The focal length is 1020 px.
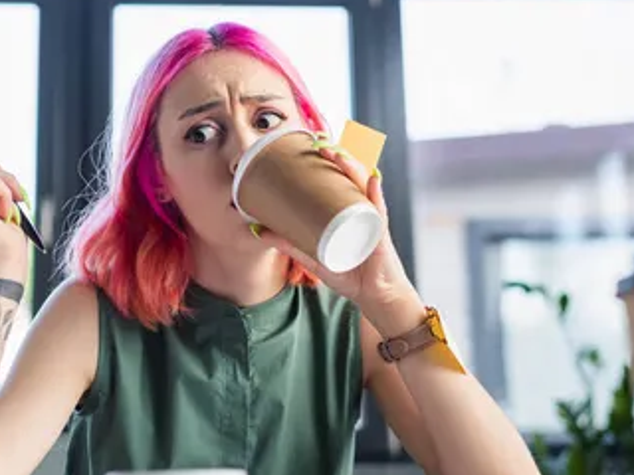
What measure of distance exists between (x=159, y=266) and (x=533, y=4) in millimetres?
2145

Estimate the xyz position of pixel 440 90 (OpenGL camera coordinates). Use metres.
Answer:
(0.36, 0.43, -3.03)

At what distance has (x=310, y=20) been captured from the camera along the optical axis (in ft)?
9.89

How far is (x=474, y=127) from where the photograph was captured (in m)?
3.02

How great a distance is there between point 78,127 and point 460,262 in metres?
1.14

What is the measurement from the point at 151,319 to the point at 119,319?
0.13ft

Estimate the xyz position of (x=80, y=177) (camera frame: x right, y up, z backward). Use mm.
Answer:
(-638, 163, -2745)

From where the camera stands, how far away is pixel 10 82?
2.85 metres

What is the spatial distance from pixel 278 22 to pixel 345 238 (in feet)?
6.95

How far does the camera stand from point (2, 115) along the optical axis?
9.21 ft

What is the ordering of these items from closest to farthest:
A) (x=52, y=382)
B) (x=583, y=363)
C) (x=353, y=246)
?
(x=353, y=246), (x=52, y=382), (x=583, y=363)

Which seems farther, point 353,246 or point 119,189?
point 119,189

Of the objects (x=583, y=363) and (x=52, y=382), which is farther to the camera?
(x=583, y=363)

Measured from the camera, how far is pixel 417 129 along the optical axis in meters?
2.98

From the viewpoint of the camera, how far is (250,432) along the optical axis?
1314 millimetres

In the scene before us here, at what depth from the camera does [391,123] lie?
9.56ft

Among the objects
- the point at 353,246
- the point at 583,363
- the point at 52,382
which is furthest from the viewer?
the point at 583,363

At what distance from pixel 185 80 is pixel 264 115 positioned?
114mm

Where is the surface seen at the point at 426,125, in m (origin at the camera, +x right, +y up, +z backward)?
(0.32, 0.33, -3.00)

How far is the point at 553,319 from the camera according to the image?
2.92 meters

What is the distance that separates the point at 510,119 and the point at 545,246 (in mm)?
392

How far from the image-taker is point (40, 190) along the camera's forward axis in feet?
9.03

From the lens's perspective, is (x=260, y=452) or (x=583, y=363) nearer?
(x=260, y=452)
